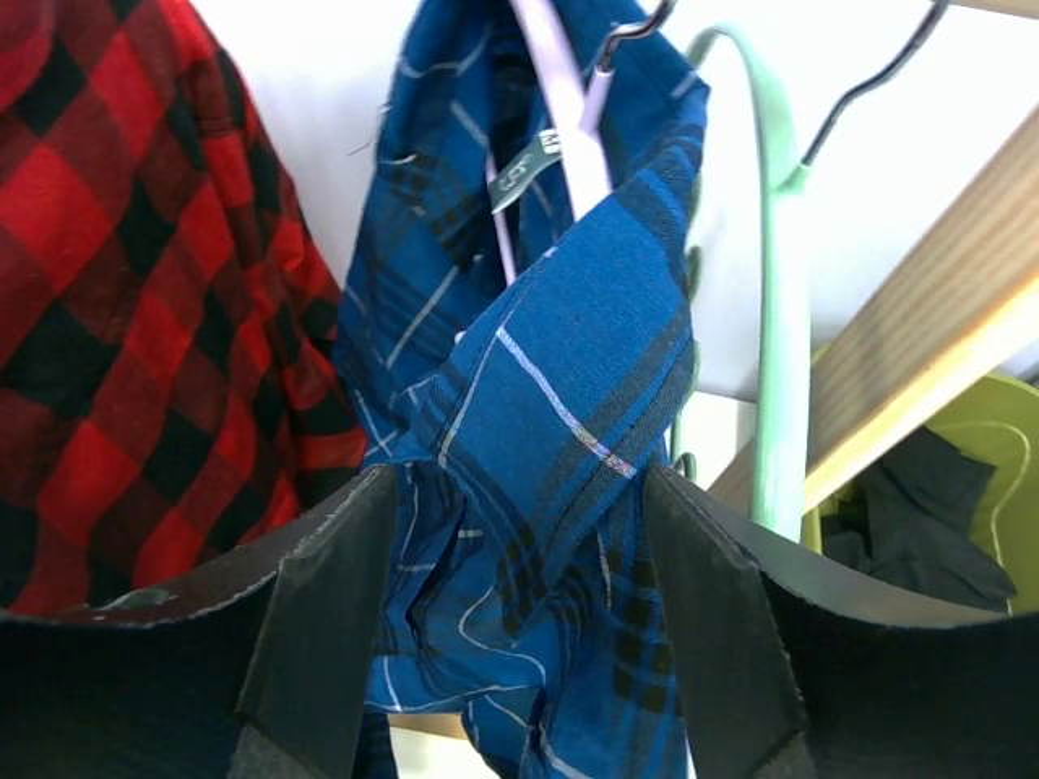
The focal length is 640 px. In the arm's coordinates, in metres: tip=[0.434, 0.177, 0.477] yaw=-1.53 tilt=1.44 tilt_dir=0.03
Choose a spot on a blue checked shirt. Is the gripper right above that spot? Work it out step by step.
Blue checked shirt: at (536, 391)
Where the gripper would land: (518, 479)
Offset right in the image ≈ 0.002 m
Offset up in the image ≈ 0.009 m
Image right, in the arm's axes = (cos(yaw), sin(yaw)) = (cos(-1.53), sin(-1.53)) = (0.041, -0.999)
Image up, in the arm's axes = (-sin(yaw), cos(yaw)) = (0.999, 0.041)
Move = offset right * image right + offset up * image up = 0.002 * (0.041, -0.999) + 0.009 * (0.999, 0.041) = (0.009, -0.002) m
Goal = tip + move = (0.434, 0.177) + (0.009, -0.002) = (0.443, 0.175) m
Distance to move = sqrt(0.009^2 + (-0.002)^2) = 0.009 m
Lined up (within 0.02 m)? 0.009 < 0.02, so yes
